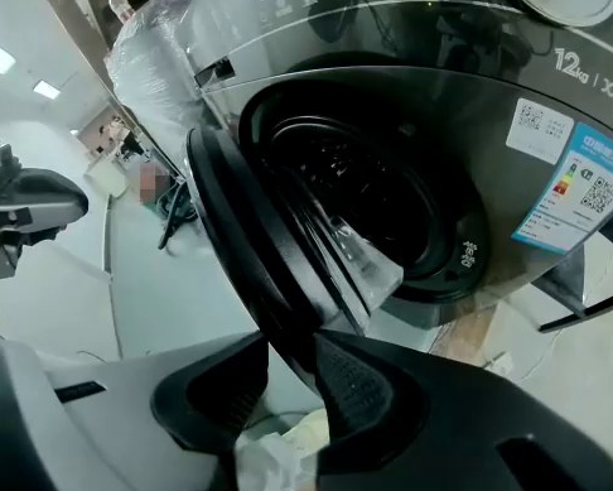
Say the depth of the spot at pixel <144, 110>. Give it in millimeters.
Around 523 mm.
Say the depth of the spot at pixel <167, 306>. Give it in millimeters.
Around 965 mm.
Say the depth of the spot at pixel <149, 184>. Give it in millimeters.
Around 988 mm.
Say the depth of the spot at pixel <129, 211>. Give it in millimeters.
Around 1809 mm.
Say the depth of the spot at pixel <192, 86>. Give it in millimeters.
Around 450 mm.
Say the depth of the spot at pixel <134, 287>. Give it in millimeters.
Around 1136 mm.
